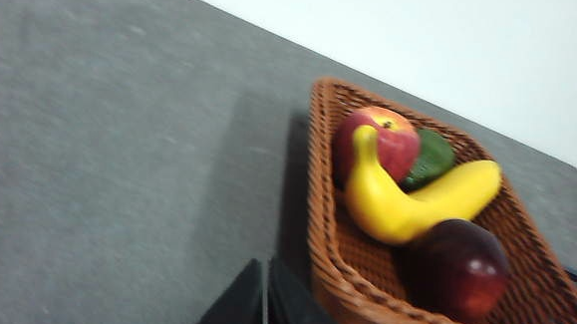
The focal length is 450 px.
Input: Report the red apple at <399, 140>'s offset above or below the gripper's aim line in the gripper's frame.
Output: 0.036 m down
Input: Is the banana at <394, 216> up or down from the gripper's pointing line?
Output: down
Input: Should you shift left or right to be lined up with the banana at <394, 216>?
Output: right
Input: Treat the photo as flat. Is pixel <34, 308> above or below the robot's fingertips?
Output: below
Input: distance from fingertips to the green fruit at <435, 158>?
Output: 0.317 m
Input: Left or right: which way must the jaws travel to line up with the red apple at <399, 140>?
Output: right
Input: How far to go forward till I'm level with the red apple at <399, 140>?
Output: 0.234 m
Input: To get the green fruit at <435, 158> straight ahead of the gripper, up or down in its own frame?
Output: down
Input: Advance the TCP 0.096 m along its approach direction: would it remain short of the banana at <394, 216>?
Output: yes
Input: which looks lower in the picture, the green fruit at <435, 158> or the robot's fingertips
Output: the robot's fingertips
